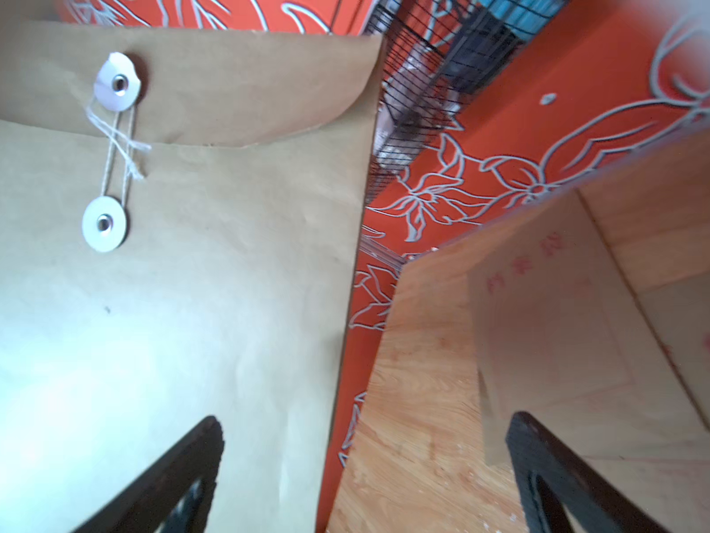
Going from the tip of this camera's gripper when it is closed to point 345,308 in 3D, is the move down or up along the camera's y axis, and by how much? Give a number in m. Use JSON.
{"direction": "up", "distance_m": 0.029}

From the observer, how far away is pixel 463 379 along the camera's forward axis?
1.703 ft

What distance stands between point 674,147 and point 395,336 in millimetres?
626

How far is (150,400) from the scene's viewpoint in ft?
0.55

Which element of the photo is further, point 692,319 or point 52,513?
point 692,319

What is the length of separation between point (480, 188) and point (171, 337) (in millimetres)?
587

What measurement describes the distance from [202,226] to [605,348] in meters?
0.42

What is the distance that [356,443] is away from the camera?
756 millimetres

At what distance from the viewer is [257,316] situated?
0.16 m

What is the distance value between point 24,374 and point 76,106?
15.1cm

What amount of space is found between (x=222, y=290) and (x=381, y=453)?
2.006 feet

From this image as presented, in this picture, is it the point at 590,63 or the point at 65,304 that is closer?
the point at 65,304

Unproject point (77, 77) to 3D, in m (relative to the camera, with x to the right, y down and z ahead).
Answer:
(-0.172, -0.110, 0.190)

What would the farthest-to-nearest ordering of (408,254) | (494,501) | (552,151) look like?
(408,254), (552,151), (494,501)

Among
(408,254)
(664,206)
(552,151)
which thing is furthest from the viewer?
(408,254)

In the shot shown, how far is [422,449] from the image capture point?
538 mm

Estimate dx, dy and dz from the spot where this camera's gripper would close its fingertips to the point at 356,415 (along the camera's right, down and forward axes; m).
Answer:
(0.001, 0.347, 0.762)

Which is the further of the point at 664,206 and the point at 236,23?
the point at 236,23

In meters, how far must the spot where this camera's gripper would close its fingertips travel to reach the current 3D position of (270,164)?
0.14

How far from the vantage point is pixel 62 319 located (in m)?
0.18

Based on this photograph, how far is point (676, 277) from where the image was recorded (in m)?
0.30

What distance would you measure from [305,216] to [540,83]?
420 mm

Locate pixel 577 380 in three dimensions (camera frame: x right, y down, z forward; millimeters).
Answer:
(264, 126, 345)

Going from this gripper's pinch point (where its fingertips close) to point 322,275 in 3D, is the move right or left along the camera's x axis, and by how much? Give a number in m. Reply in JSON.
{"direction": "left", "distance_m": 0.021}

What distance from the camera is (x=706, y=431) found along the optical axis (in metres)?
0.24

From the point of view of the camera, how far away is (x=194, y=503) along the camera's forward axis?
3.34 inches

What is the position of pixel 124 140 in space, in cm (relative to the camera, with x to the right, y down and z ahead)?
(-14.0, -7.1, 18.5)
